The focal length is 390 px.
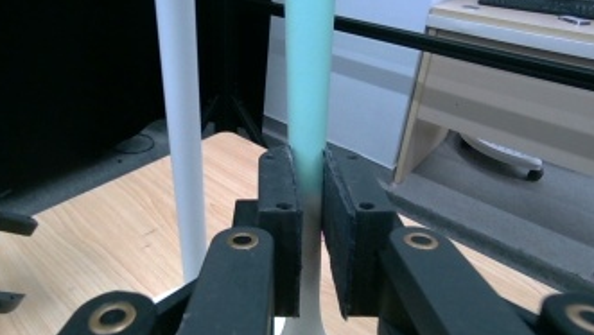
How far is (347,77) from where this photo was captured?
5.372 feet

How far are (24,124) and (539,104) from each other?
5.721 feet

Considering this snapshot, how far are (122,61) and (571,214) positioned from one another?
6.245 ft

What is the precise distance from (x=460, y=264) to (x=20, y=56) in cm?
155.2

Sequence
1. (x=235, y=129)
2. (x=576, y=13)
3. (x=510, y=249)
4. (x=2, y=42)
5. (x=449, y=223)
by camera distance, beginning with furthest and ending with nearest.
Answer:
(x=235, y=129) > (x=449, y=223) > (x=510, y=249) > (x=576, y=13) > (x=2, y=42)

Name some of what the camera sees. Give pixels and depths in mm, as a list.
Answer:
- handle (309,74): 86 mm

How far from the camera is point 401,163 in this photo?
5.424ft

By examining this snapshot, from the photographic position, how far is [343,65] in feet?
5.317

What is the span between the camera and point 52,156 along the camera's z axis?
1.472 metres

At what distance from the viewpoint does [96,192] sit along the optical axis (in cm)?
59.3

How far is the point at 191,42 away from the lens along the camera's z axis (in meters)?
0.191

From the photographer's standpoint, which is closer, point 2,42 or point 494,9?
point 2,42

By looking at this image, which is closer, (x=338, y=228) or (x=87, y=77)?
(x=338, y=228)

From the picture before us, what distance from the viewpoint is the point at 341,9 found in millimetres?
1531

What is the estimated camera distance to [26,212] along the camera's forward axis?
137.2 centimetres

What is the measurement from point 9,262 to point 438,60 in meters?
1.362

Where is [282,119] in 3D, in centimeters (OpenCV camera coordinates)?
(-7.5, -24.3, 194.5)

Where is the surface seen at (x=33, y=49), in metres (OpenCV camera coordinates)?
(-0.895, -0.401, 1.249)
